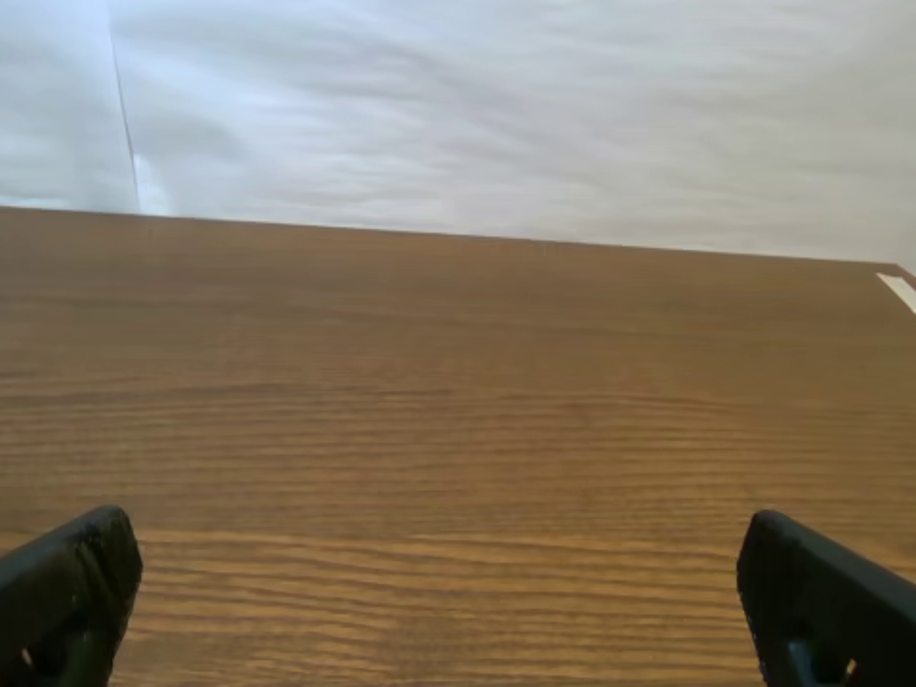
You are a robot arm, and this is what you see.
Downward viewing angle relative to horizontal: 32 deg
